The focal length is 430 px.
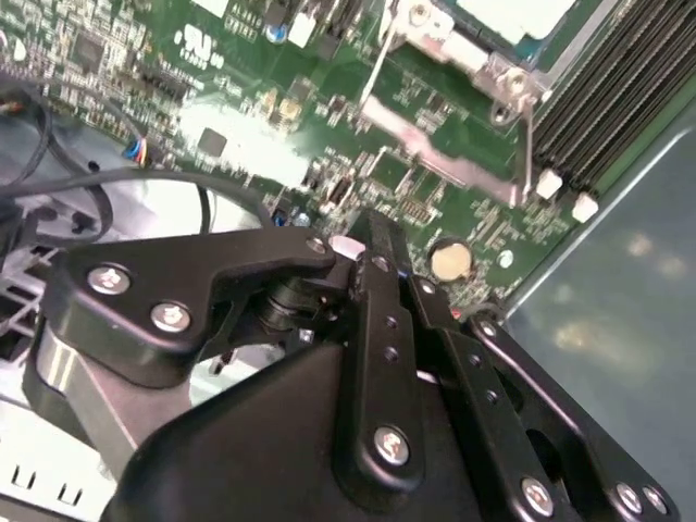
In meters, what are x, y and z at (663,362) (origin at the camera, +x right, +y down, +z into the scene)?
(0.123, 0.040, 0.165)

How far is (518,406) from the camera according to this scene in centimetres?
10.6

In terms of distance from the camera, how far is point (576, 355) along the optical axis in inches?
7.29

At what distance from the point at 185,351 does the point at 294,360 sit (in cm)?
2.0

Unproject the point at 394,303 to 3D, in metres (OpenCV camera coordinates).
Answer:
(0.011, 0.011, 0.102)

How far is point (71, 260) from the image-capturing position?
0.069m

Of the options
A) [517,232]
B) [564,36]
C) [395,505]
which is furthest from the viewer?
[517,232]

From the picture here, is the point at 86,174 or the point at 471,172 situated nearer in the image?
the point at 471,172

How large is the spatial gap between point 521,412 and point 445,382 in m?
0.028

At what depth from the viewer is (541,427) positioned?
0.333 feet

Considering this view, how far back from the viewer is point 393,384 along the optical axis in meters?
0.075

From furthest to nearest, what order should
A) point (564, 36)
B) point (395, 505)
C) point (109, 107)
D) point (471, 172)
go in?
point (109, 107) → point (564, 36) → point (471, 172) → point (395, 505)

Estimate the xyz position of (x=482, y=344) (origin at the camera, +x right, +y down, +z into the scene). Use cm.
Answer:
(3.6, 2.3, 11.4)

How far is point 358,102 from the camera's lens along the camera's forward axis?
180mm

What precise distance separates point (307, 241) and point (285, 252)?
0.013 meters

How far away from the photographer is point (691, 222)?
6.08 inches

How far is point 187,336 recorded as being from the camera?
0.222ft

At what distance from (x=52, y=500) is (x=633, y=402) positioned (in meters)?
0.246

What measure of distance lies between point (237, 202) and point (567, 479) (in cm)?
16.6

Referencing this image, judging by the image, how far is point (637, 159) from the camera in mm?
188

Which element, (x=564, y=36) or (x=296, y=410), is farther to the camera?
(x=564, y=36)

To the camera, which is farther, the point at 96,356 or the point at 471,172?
the point at 471,172

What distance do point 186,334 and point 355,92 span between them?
14.0 cm
